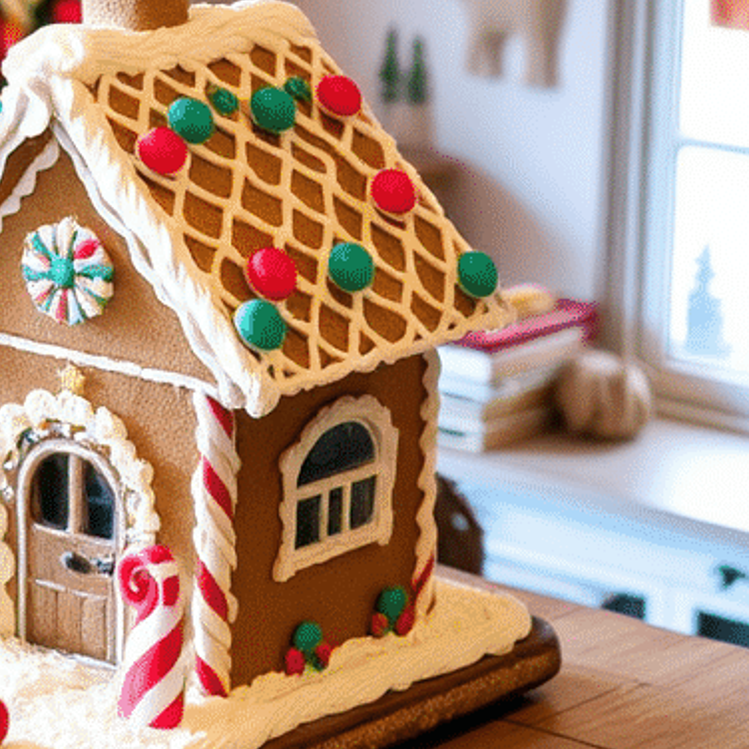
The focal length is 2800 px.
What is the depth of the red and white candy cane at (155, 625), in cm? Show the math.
Opposite edges: (149, 545), (152, 727)
True span ≈ 12.1 cm
Span in pixels = √((152 − 149)² + (727 − 545)²) = 182 px
Distance = focal length × true span / span in pixels = 2800 × 12.1 / 182 = 186.2 cm
